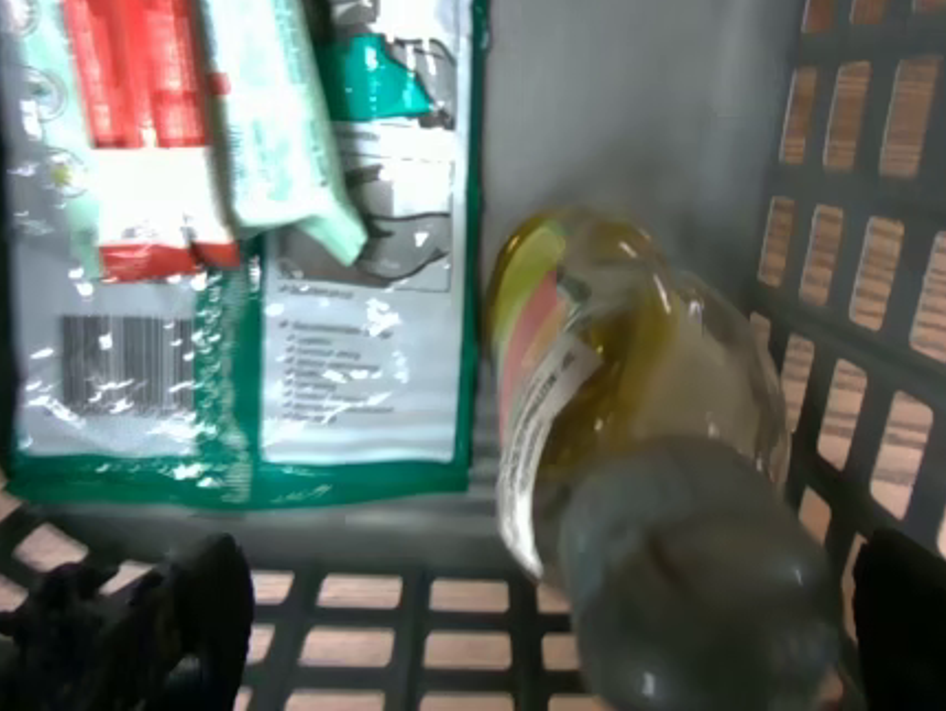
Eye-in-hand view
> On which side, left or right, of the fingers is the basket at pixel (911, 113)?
right
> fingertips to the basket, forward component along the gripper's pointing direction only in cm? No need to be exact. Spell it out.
nine centimetres
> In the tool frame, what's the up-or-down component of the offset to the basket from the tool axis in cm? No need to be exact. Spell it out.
up: four centimetres
